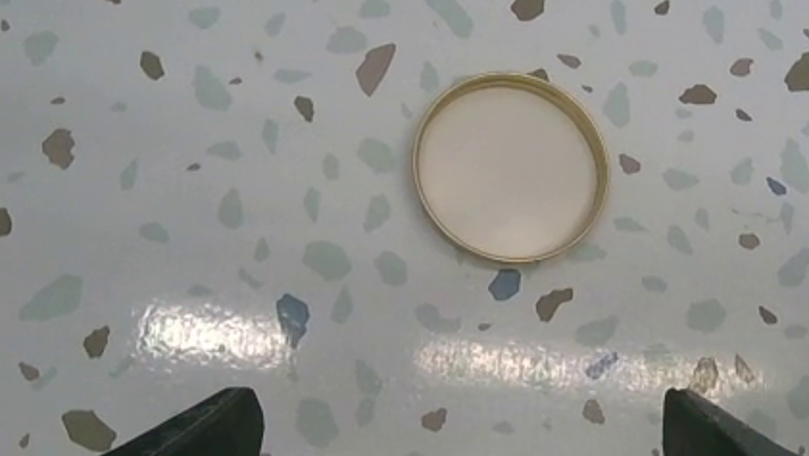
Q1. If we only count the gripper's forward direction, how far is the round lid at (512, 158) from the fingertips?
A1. In the gripper's forward direction, the gap from the tips to the round lid at (512, 158) measures 18.0 cm.

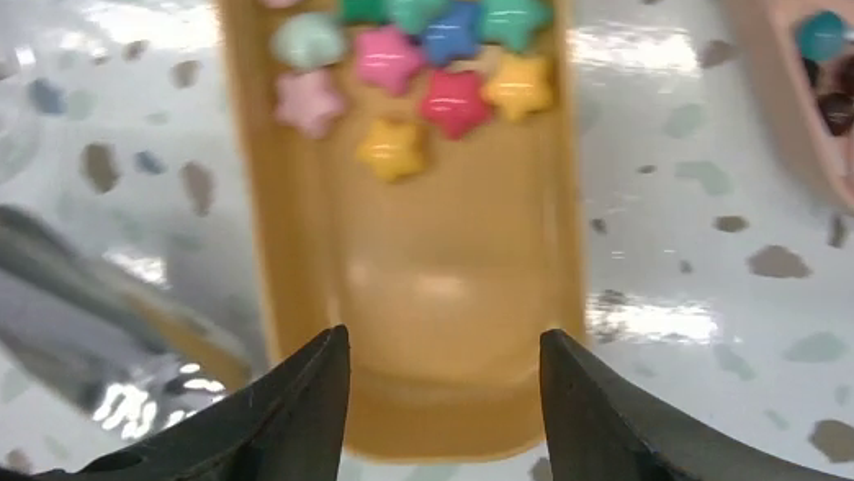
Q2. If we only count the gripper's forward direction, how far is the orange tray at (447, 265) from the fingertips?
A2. In the gripper's forward direction, the gap from the tips to the orange tray at (447, 265) measures 7.3 cm.

